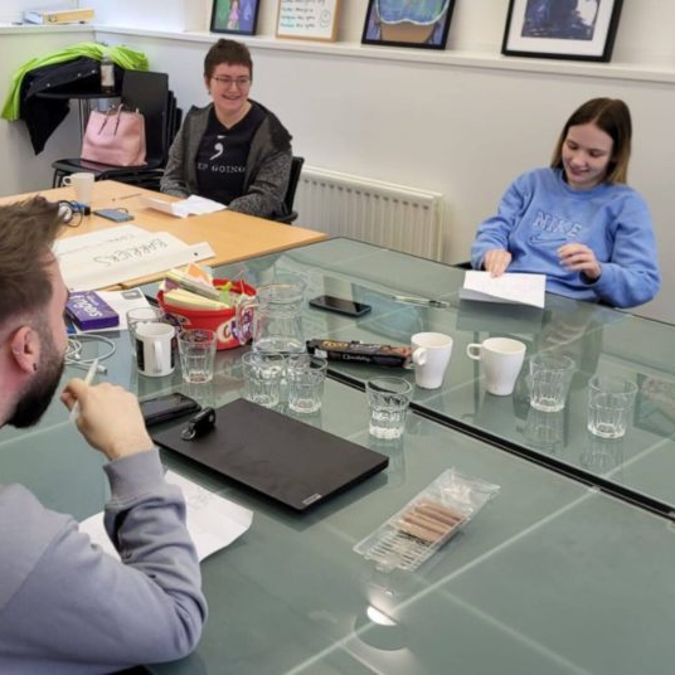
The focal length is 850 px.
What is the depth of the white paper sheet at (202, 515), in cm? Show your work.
Edge pixels: (79, 527), (253, 512)
True size ~ 24.2 cm
Size in pixels = sqrt((253 - 79)**2 + (527 - 512)**2) = 175 px
Distance from the camera = focal length * true size / size in pixels = 850 * 24.2 / 175 = 117.5 cm
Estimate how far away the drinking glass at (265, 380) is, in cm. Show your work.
Edge pixels: (263, 352), (263, 406)
True size ~ 10.2 cm
Size in pixels = 406 - 352 = 54 px
Distance from the camera = focal length * true size / size in pixels = 850 * 10.2 / 54 = 160.6 cm
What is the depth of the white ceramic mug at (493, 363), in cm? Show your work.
Edge pixels: (466, 353), (526, 353)
True size ~ 10.9 cm
Size in pixels = 526 - 466 = 60 px
Distance from the camera = focal length * true size / size in pixels = 850 * 10.9 / 60 = 154.4 cm
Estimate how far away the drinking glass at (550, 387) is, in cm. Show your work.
Edge pixels: (550, 356), (550, 412)
True size ~ 10.1 cm
Size in pixels = 412 - 356 = 56 px
Distance from the camera = focal length * true size / size in pixels = 850 * 10.1 / 56 = 153.3 cm
